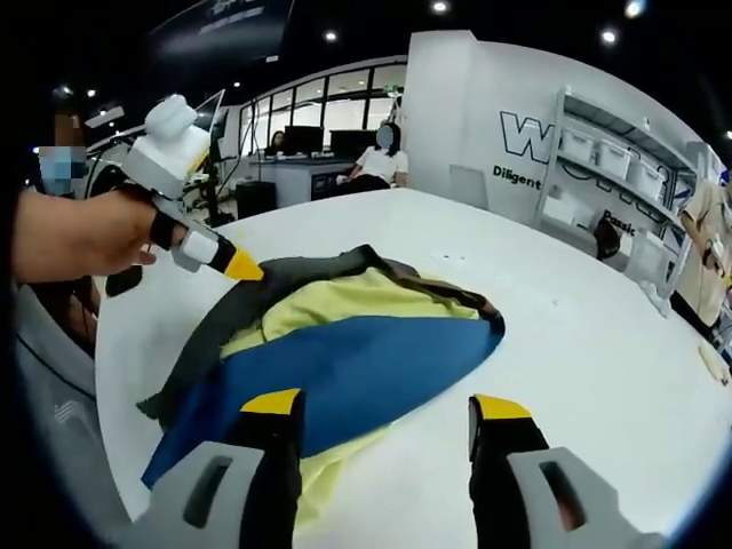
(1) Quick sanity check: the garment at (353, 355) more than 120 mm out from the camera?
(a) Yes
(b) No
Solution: a
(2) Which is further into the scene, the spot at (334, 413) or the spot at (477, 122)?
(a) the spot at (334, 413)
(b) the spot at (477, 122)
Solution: b
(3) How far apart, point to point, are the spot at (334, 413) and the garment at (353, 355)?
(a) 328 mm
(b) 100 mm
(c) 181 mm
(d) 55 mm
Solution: d
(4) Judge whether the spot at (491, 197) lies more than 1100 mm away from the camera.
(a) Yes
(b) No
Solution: a
